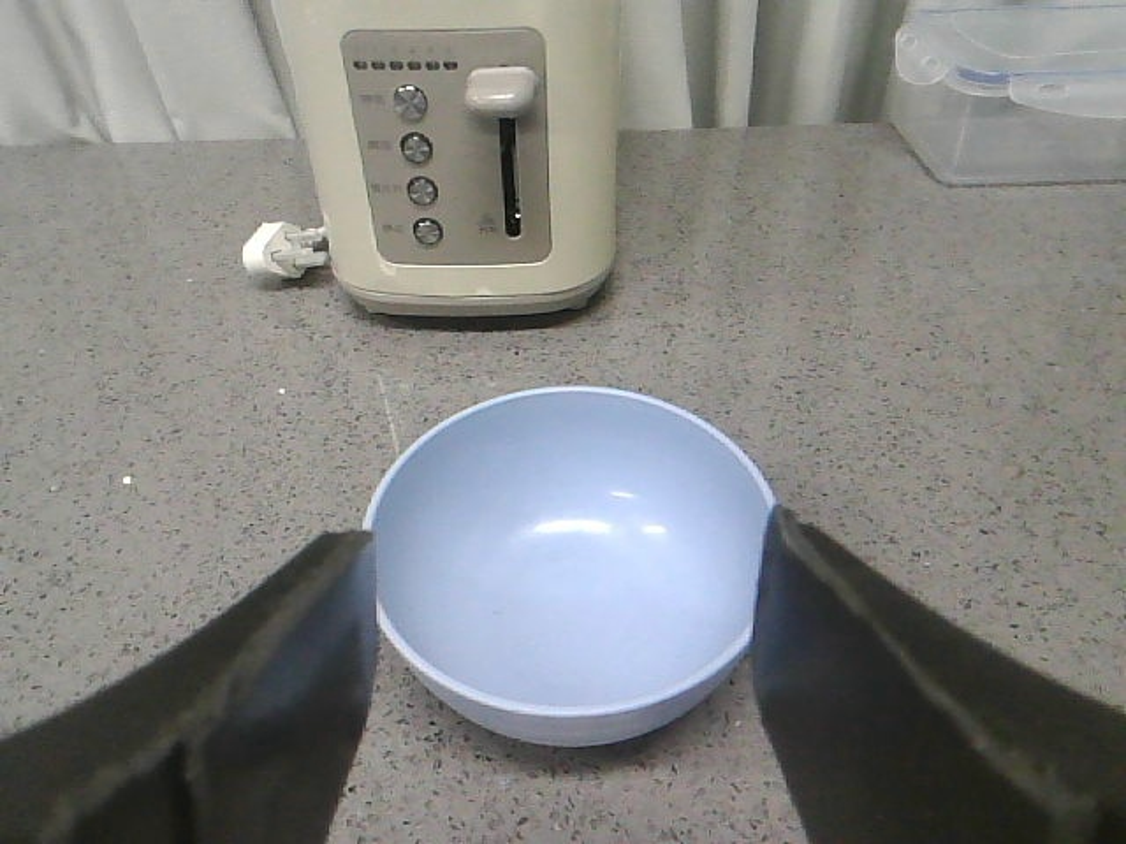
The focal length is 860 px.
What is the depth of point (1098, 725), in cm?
6.9
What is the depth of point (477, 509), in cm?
32.9
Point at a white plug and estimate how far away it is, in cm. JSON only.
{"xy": [278, 250], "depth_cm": 47.3}
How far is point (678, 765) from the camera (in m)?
0.273
